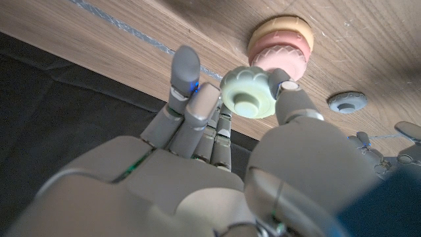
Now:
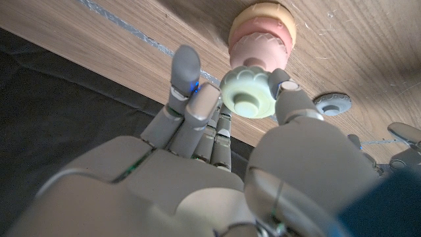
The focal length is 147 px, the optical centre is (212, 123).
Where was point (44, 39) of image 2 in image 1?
[73, 55]
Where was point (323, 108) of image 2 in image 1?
[339, 107]
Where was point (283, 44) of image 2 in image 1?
[302, 54]
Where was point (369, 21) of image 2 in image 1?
[385, 27]
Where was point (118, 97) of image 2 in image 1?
[138, 103]
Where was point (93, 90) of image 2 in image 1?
[115, 98]
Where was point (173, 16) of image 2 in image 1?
[196, 30]
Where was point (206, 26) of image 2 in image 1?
[226, 38]
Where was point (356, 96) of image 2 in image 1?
[372, 94]
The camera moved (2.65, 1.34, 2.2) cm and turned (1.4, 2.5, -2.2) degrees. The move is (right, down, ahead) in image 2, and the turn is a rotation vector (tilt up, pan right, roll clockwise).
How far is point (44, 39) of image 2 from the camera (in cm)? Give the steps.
Same point in image 1: (73, 55)
Lens distortion: small, but non-square pixels can throw off triangulation
Depth ≈ 35.2 cm
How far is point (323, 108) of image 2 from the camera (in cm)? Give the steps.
Same point in image 1: (339, 107)
Lens distortion: small
With the camera's turn undone = (339, 107) rotated by (-1.4, -2.5, 2.2) degrees = (328, 116)
Shift in y = 116 - 108 = 8 px, too small to triangulate
Depth ≈ 29.6 cm
